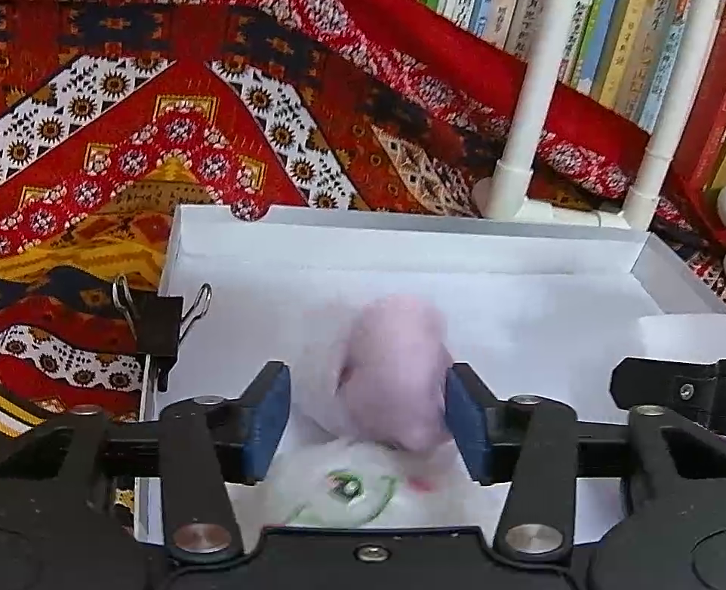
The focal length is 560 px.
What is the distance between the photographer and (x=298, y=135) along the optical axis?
311 mm

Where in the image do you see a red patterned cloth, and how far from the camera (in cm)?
[36, 156], 27.0 cm

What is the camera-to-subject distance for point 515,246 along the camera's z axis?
316mm

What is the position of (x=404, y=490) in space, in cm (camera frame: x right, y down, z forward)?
(1.2, 5.7, 15.6)

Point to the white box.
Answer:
(398,235)

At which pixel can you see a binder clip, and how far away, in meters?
(157, 322), 0.197 meters

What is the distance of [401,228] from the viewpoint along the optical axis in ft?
0.97

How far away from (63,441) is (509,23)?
349 mm

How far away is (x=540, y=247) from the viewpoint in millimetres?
322

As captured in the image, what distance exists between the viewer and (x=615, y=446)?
89mm

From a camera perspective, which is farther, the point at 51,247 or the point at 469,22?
the point at 469,22

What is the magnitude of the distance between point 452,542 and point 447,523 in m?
0.09

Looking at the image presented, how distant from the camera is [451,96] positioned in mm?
345

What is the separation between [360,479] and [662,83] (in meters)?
0.38

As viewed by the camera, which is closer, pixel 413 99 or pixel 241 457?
pixel 241 457

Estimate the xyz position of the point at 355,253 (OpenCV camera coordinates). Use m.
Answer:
(-0.004, -0.022, 0.289)

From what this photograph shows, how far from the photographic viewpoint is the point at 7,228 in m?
0.26

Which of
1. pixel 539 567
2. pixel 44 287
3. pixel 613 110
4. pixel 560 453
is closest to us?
pixel 539 567

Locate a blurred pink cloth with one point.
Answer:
(395, 367)

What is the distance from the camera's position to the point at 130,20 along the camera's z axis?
243mm

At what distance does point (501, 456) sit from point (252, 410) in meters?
0.05
